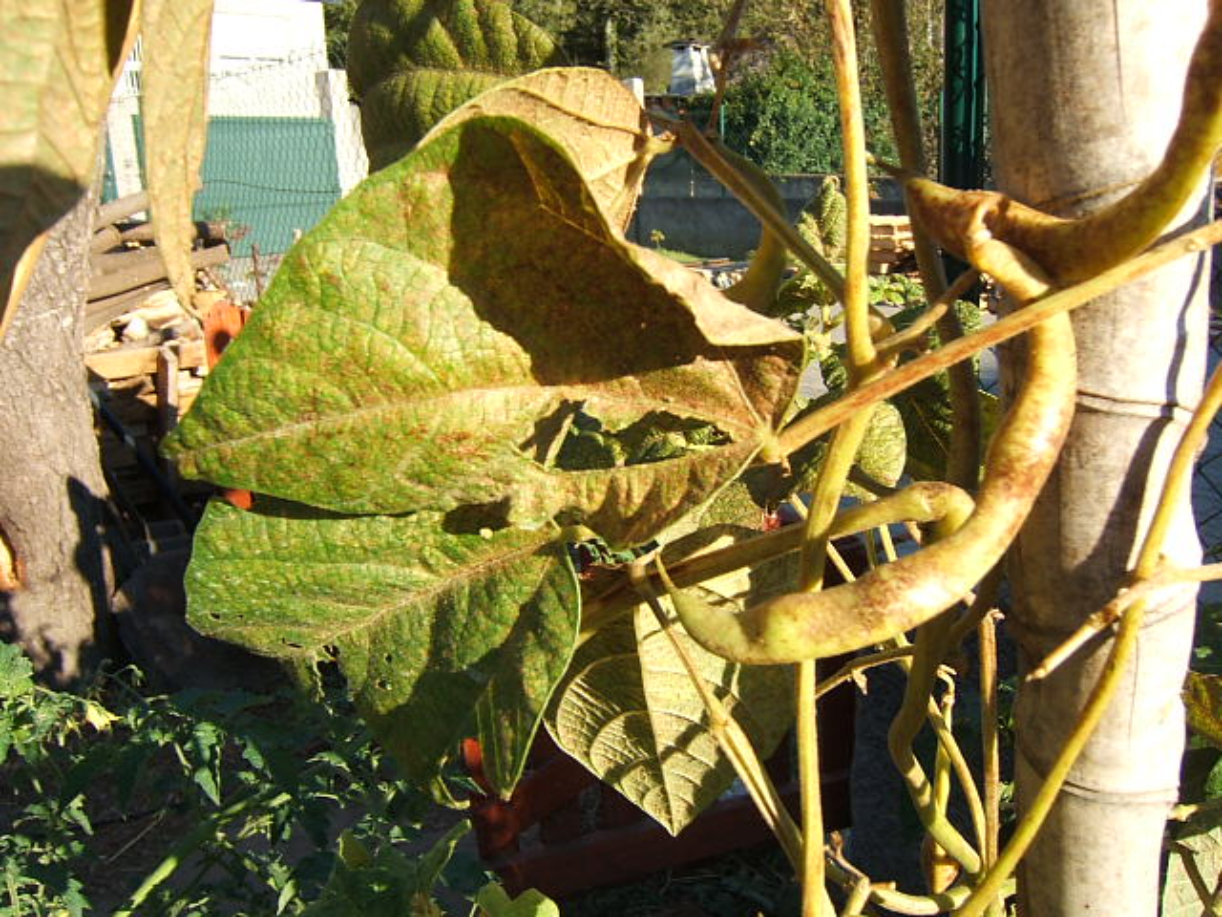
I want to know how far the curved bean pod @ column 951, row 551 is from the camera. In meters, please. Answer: Roughly 0.358 m
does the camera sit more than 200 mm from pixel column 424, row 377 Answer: Yes
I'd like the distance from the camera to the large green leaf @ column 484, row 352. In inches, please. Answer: Roughly 15.2 in
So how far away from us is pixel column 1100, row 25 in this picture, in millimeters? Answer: Roughly 396 mm
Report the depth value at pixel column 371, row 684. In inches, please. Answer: Roughly 16.5 in
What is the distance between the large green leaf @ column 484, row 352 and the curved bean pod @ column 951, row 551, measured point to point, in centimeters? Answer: Roughly 10.5 cm
